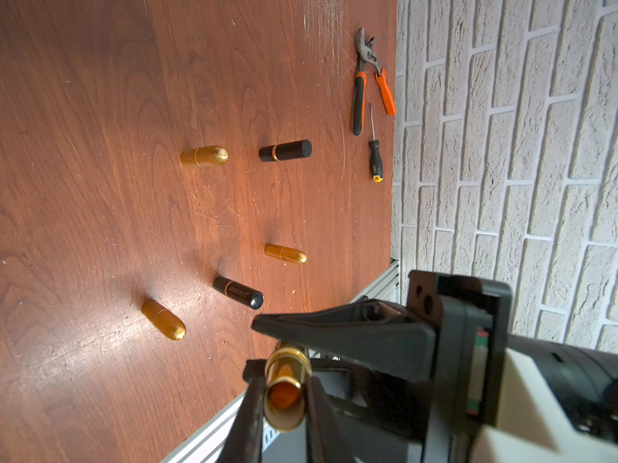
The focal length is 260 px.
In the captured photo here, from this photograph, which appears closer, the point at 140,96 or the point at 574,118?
the point at 140,96

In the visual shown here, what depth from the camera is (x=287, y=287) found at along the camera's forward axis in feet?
1.455

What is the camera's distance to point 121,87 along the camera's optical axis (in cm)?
23.0

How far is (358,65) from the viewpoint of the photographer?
0.529 m

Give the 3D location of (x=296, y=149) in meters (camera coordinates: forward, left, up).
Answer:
(0.331, 0.017, 0.096)

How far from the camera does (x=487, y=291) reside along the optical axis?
119 mm

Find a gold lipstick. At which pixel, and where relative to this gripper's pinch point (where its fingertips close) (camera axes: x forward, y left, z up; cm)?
(285, 391), offset (-1.6, -0.1, 0.7)

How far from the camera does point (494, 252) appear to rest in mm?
677

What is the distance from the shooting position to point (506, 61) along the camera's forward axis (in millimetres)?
583

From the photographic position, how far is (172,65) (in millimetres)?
263

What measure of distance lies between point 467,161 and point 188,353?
0.703 meters

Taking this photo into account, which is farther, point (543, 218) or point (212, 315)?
point (543, 218)

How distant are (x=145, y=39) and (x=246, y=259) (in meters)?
0.254

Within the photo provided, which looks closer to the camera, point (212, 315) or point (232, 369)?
point (212, 315)

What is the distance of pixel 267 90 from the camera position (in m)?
0.363

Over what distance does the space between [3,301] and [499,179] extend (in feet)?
2.710

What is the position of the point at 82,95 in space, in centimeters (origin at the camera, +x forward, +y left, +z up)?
(20.9, 19.5, 10.9)

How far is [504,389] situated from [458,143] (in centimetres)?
67.6
